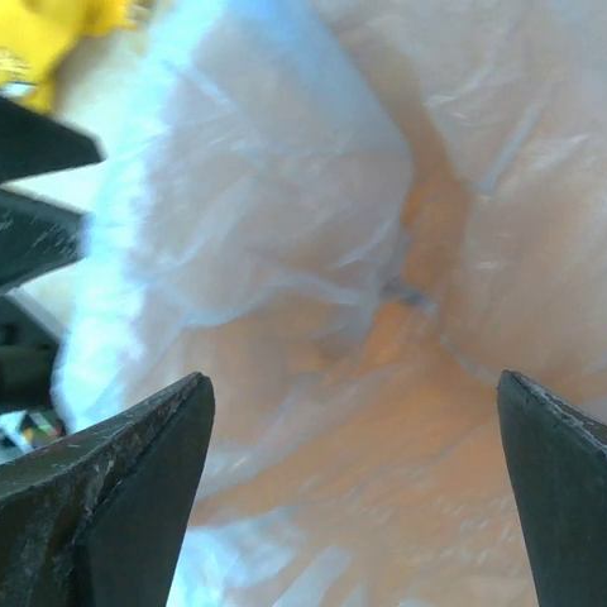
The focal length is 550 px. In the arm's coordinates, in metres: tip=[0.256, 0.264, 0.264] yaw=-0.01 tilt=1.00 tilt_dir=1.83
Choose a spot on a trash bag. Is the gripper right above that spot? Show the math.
Trash bag: at (438, 192)
Where the gripper would land: (478, 365)
Offset right in the image ≈ -0.013 m
Offset up in the image ≈ 0.092 m
Image right, in the arm's axes = (cos(yaw), sin(yaw)) = (cos(-0.01), sin(-0.01)) = (1.000, -0.010)
Image up, in the arm's axes = (-sin(yaw), cos(yaw)) = (0.010, 1.000)
Move = offset right × image right + offset up × image up = -0.013 × (1.000, -0.010) + 0.092 × (0.010, 1.000) = (-0.012, 0.092) m
New position = tip + move = (0.256, 0.264) + (-0.012, 0.092) = (0.244, 0.356) m
Length of the move = √((-0.012)² + 0.092²) = 0.093 m
Lined up (within 0.02 m)? 0.093 ≥ 0.02, so no
